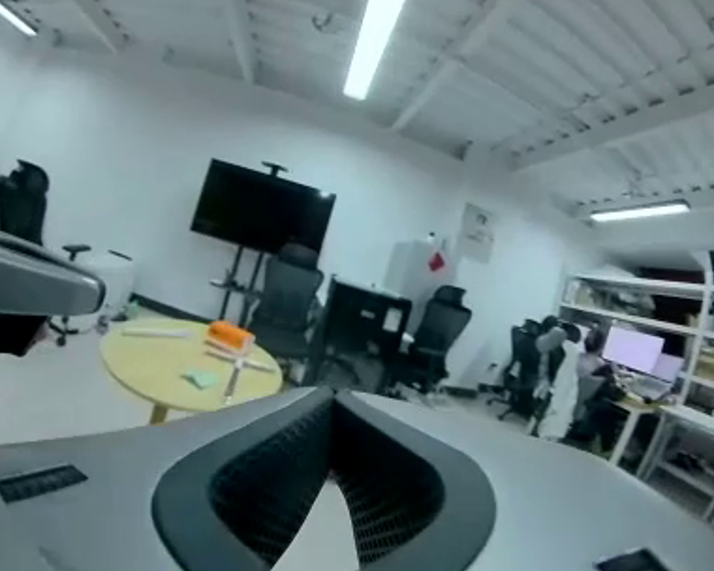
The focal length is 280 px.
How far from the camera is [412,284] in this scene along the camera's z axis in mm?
4279

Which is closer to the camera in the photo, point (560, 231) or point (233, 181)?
point (233, 181)

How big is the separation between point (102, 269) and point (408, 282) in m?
4.37

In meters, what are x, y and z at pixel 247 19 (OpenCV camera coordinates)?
(-1.426, -3.635, 2.783)

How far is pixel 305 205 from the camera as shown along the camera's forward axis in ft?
12.94

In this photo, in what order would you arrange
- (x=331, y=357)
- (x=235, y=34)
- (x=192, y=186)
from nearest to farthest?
(x=331, y=357) < (x=235, y=34) < (x=192, y=186)

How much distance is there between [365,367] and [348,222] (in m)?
3.16

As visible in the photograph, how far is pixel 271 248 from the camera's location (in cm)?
389.2

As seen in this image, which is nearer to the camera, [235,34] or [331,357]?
[331,357]

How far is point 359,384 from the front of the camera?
2137 mm

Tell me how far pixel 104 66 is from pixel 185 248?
14.042 feet

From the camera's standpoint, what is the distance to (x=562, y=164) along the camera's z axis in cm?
442.5

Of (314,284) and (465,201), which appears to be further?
(465,201)

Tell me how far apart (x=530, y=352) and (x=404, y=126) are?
4701 mm

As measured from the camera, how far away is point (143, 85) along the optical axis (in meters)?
3.67

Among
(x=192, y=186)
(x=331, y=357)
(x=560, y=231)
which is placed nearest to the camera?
(x=331, y=357)

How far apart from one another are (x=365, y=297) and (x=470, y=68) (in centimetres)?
318.9

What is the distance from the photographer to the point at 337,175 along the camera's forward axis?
469.9cm

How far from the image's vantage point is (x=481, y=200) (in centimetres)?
523.6

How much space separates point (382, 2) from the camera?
1.64 meters

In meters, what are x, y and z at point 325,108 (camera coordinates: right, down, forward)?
(-0.511, -3.204, 4.560)

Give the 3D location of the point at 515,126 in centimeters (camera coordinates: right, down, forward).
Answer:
(273.8, -260.4, 413.2)

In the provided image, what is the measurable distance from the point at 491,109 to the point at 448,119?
83.0 centimetres
